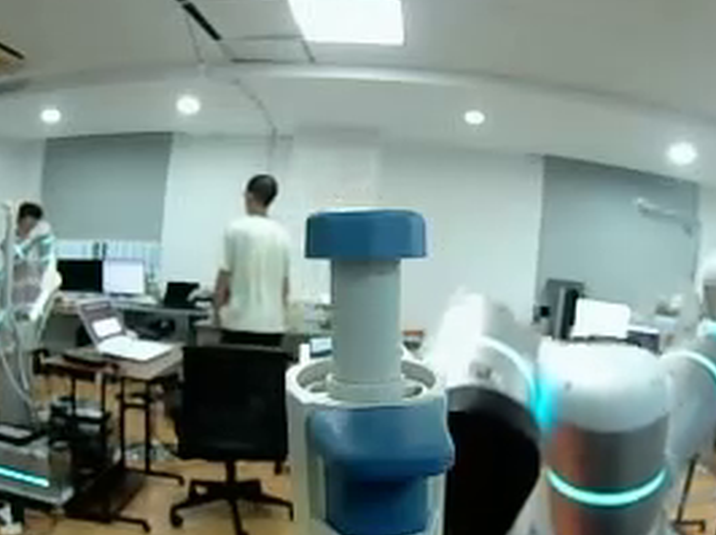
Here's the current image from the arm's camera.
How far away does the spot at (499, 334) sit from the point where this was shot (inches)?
16.7 in
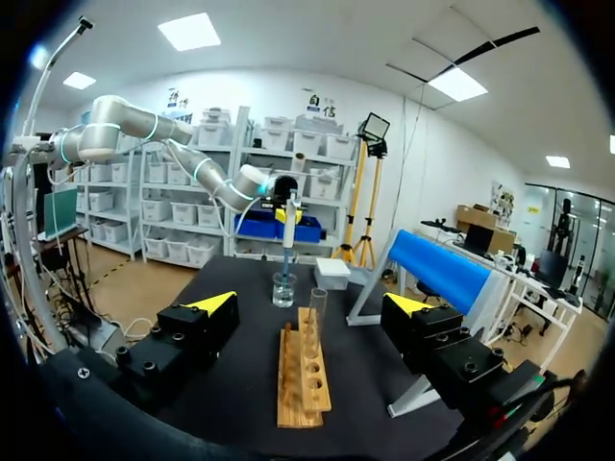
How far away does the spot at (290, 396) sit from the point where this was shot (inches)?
9.5 in
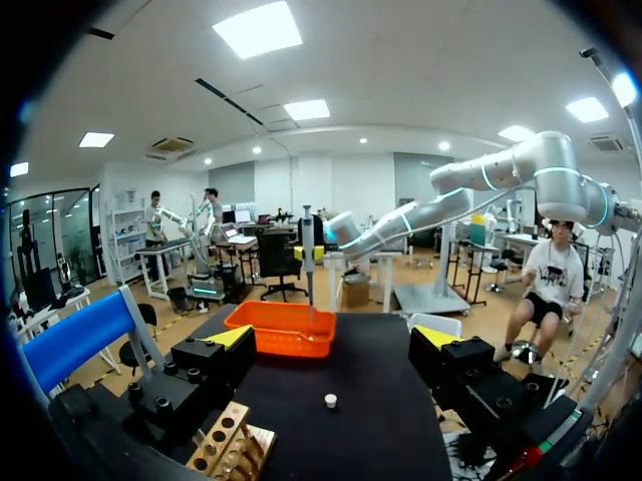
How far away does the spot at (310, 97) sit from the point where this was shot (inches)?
90.0 in
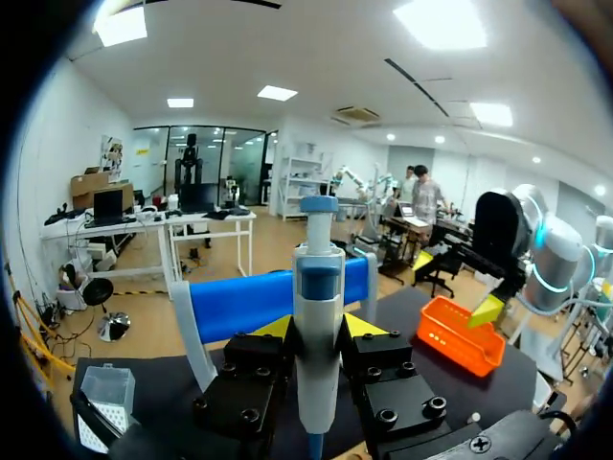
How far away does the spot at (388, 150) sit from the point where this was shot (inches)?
232.4 in
